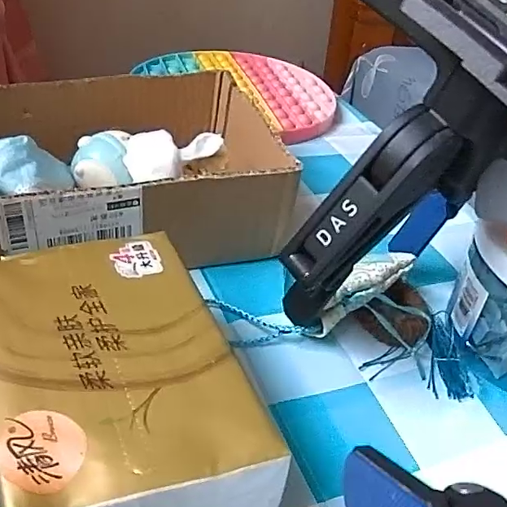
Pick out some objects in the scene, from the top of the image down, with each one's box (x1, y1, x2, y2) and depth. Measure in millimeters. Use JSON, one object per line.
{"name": "colorful pop-it toy", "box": [132, 50, 337, 144], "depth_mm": 523}
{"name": "light blue stuffed toy", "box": [70, 129, 224, 189], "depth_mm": 362}

